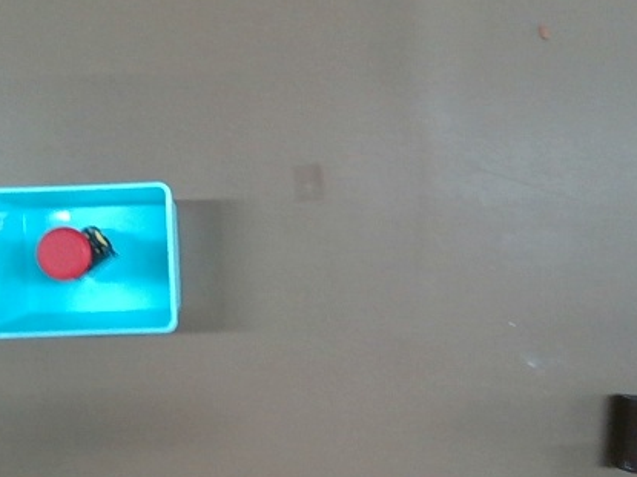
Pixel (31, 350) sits 480 mm from the camera.
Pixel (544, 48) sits 523 mm from the camera.
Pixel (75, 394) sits 483 mm from the camera.
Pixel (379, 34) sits 510 mm from the camera.
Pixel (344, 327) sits 505 mm from the camera.
